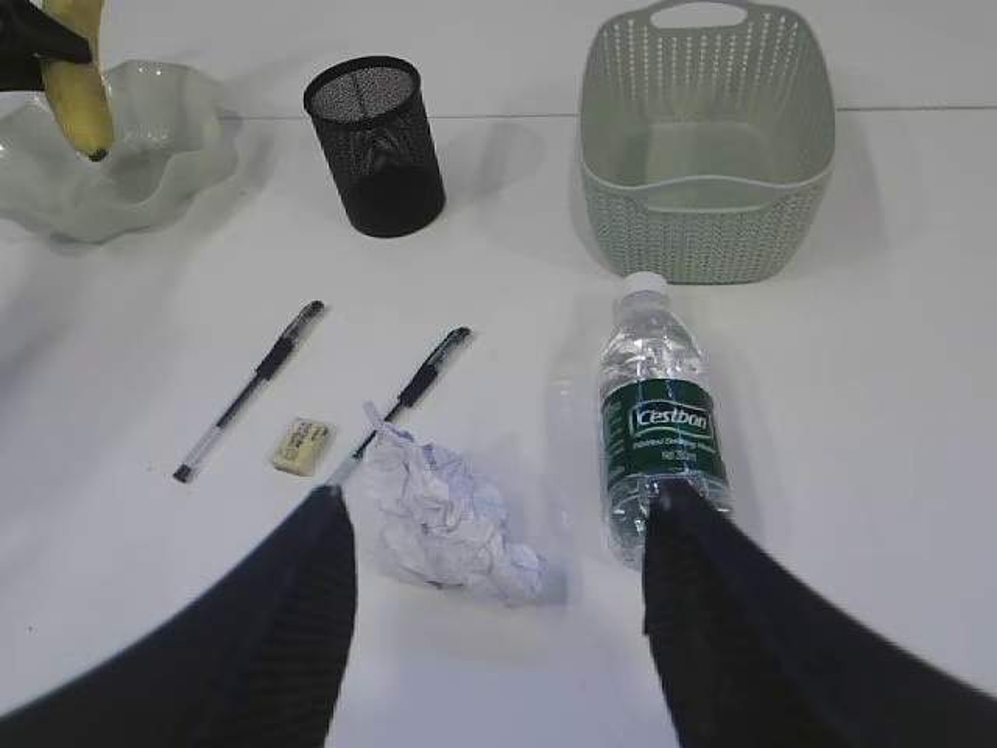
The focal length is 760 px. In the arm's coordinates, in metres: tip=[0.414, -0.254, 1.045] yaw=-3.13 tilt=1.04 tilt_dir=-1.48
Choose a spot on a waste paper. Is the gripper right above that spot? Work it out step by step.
Waste paper: at (444, 522)
Where the gripper would land: (571, 746)
Gap right in the picture ≈ -0.052 m
Gap up in the picture ≈ 0.092 m
Picture right, in the arm's axes = (cos(yaw), sin(yaw)) = (cos(-3.13), sin(-3.13)) = (-1.000, -0.012)
Picture up, in the arm's axes = (-sin(yaw), cos(yaw)) = (0.012, -1.000)
Move = gap right * picture right + gap up * picture up = -0.052 * (-1.000, -0.012) + 0.092 * (0.012, -1.000) = (0.053, -0.091) m
Goal = tip + move = (0.414, -0.254) + (0.053, -0.091) = (0.467, -0.345) m
Length of the move = sqrt(0.053^2 + (-0.091)^2) = 0.105 m
Lined up (within 0.02 m)? 0.105 >= 0.02, so no
